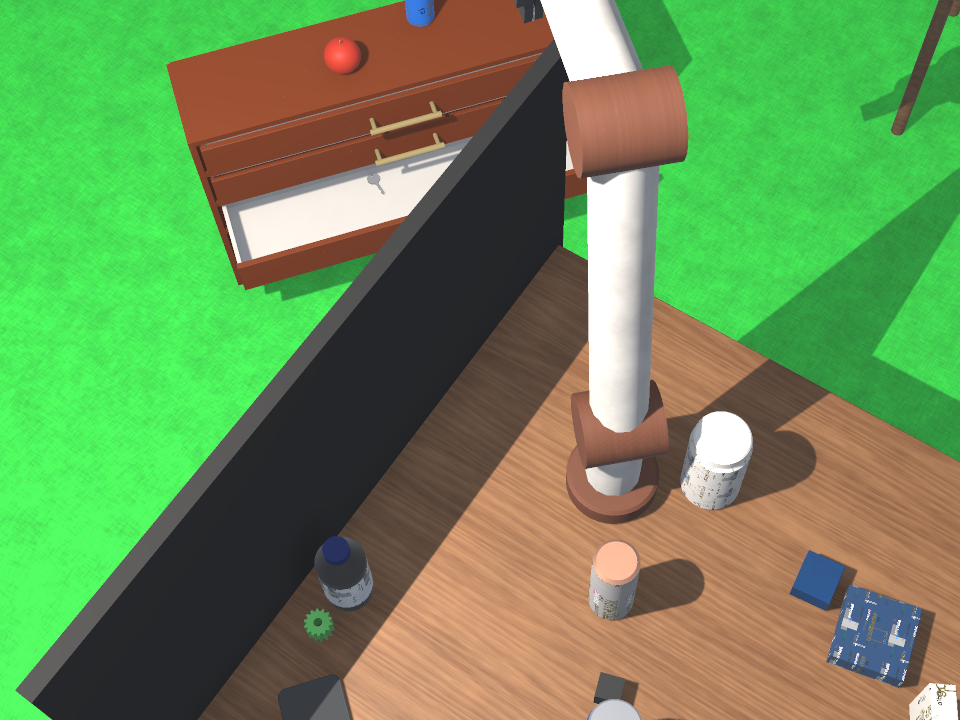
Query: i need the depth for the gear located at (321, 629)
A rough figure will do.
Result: It's 1.6 m away.
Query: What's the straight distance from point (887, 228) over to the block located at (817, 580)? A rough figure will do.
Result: Around 1.5 m, point to point.
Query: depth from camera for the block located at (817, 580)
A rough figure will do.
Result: That's 1.6 m.
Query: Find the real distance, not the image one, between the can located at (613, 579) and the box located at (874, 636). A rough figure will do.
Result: It comes to 0.3 m.
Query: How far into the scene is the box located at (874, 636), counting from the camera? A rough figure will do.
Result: It's 1.6 m away.
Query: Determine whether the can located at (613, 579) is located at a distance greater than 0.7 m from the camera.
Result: yes
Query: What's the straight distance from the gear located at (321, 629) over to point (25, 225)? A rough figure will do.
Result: About 1.7 m, straight-line.
